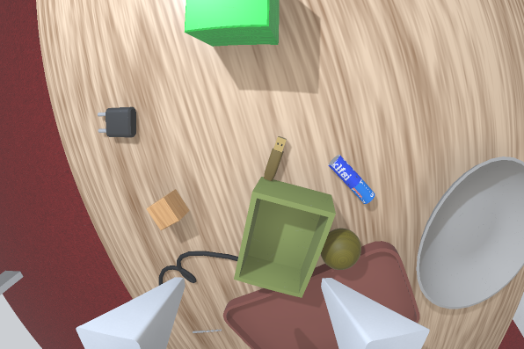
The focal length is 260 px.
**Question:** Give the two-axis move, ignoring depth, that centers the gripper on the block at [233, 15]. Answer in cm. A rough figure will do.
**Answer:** 1 left; 16 up

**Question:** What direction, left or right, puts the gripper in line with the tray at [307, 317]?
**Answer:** right

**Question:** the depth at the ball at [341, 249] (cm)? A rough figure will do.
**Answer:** 21

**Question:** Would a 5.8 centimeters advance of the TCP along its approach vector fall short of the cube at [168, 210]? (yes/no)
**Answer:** yes

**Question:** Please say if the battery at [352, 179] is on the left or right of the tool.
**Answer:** right

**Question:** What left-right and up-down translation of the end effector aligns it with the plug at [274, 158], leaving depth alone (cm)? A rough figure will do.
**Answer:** 2 right; 6 up

